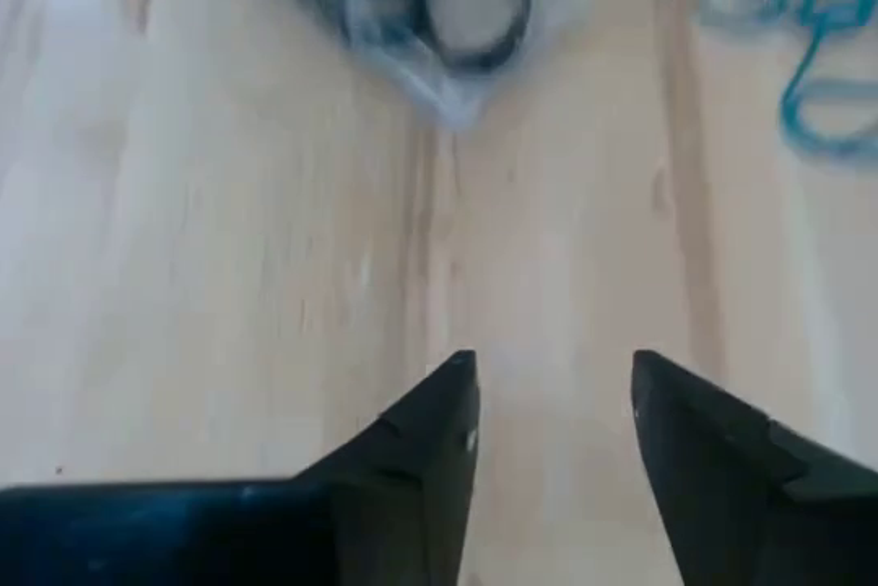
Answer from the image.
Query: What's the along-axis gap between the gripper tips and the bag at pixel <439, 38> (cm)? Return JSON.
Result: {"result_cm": 15.3}
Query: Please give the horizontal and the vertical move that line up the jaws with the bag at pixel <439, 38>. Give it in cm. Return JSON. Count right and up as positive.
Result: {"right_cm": -4.4, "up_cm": 7.8}
